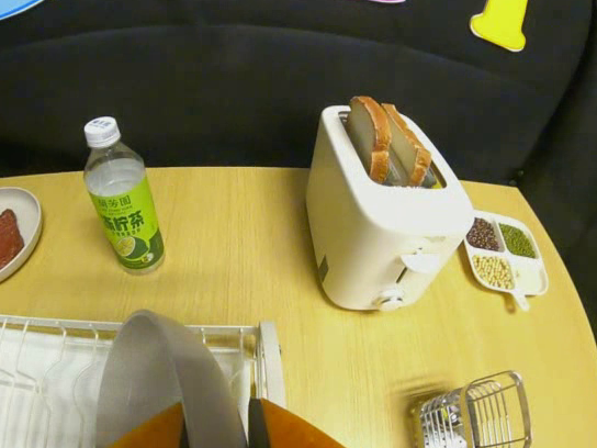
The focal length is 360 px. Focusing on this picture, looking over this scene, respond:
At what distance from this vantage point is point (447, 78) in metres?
0.562

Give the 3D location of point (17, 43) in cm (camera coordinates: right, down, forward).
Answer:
(-36.9, -31.7, 32.7)

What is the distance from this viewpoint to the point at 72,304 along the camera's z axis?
1.115 ft

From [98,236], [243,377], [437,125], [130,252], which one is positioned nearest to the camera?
[243,377]

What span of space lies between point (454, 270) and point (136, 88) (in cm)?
54.0

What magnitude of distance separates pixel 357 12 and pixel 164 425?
1.885 ft

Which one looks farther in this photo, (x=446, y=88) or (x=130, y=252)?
(x=446, y=88)

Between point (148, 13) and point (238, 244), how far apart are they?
1.248ft

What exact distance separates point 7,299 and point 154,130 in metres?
0.361

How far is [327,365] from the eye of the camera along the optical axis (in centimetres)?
34.9

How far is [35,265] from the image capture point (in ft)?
1.202

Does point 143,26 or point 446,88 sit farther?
point 446,88

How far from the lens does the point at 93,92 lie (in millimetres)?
438

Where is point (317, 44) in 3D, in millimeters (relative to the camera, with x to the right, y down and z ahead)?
(42, -304, 472)

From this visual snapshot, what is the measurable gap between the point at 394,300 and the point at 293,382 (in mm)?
140

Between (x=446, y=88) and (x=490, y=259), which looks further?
(x=446, y=88)

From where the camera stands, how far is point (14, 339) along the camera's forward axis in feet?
0.906

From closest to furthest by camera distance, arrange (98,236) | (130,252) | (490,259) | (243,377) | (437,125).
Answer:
1. (243,377)
2. (130,252)
3. (98,236)
4. (490,259)
5. (437,125)

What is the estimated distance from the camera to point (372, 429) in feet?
0.984

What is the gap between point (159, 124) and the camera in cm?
51.4

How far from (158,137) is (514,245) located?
23.66 inches

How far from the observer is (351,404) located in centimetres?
31.9

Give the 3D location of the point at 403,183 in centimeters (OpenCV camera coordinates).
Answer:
(10.1, -4.5, 33.4)
